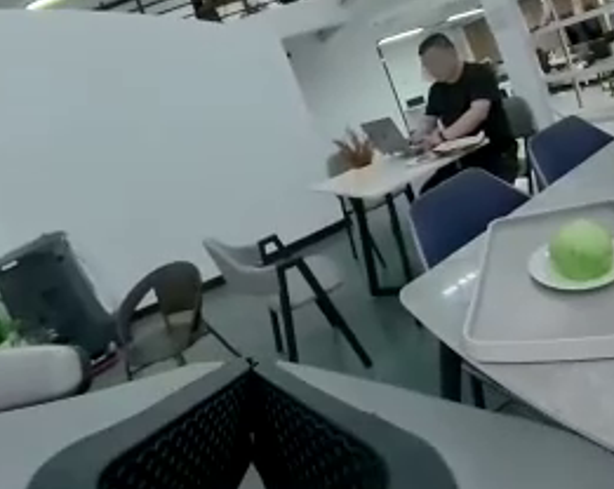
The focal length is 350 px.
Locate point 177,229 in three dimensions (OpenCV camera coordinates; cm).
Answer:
(-110.6, -11.4, 291.9)

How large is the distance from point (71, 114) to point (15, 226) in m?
1.081

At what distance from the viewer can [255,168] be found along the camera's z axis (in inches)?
122.38

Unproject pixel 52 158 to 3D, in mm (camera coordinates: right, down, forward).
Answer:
(-2085, -661, 2412)

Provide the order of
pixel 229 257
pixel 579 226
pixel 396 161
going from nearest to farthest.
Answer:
pixel 579 226 → pixel 229 257 → pixel 396 161

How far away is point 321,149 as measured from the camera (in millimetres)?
3332

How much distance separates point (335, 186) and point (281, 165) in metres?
1.552

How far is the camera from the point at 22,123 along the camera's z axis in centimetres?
225.8

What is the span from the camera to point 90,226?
2.624 meters

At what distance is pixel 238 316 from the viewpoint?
99.94 inches

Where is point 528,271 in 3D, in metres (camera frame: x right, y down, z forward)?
(0.360, 0.051, 0.551)

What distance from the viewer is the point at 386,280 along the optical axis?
2.286 m

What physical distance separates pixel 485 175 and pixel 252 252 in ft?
3.828

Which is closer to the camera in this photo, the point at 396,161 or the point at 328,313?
the point at 328,313

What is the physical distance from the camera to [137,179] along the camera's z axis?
2719 mm

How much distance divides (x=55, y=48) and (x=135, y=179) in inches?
54.32

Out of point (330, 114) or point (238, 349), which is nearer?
point (238, 349)

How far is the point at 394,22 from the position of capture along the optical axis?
20.584ft

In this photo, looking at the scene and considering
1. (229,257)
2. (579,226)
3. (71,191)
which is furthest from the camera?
(71,191)

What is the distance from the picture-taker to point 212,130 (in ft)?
9.519

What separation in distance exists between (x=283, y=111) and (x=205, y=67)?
0.825m

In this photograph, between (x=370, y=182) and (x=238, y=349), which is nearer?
(x=370, y=182)

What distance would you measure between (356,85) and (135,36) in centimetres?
450.3
